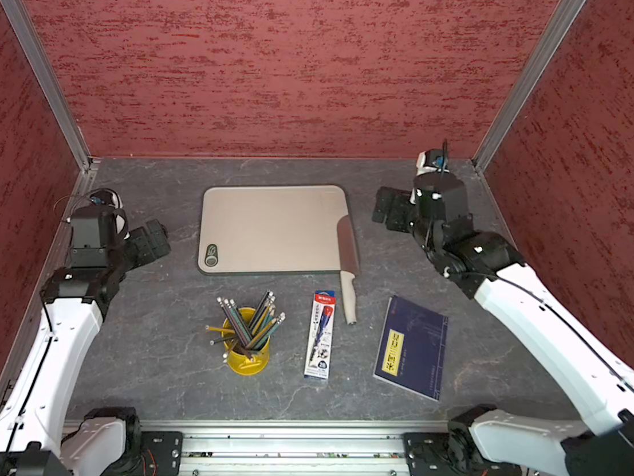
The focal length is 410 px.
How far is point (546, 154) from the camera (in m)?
0.995
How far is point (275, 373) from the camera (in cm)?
85.2
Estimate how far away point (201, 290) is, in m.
0.970
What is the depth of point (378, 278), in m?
0.988
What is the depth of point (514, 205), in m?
1.117
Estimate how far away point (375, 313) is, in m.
0.932
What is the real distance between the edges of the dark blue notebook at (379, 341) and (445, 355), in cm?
14.1
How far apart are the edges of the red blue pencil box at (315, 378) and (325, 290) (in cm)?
19.2
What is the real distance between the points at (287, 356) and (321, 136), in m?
0.623
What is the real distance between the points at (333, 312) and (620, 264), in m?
0.554
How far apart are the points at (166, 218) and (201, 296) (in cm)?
25.0
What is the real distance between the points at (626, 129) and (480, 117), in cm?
40.2
